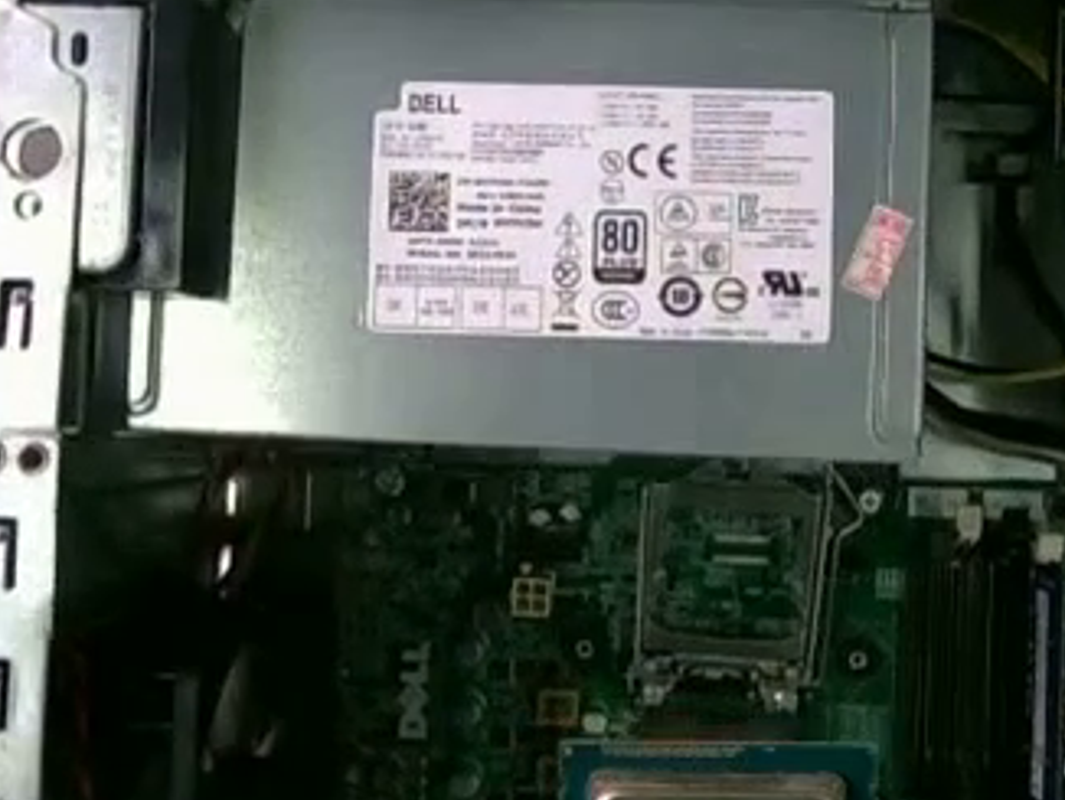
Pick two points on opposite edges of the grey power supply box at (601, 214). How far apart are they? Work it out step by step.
Actual span ≈ 11.4 cm
Edge pixels: (236, 199), (915, 227)
Span in the image = √((915 - 236)² + (227 - 199)²) = 680 px
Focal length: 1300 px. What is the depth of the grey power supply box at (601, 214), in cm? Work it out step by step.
Distance from the camera = focal length · actual span / span in the image = 1300 · 11.4 / 680 = 21.8 cm
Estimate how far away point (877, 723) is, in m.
0.35
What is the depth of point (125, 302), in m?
0.22
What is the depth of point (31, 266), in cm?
20.4
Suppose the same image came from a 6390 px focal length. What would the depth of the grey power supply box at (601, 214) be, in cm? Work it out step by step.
Distance from the camera = focal length · actual span / span in the image = 6390 · 11.4 / 680 = 107.1 cm
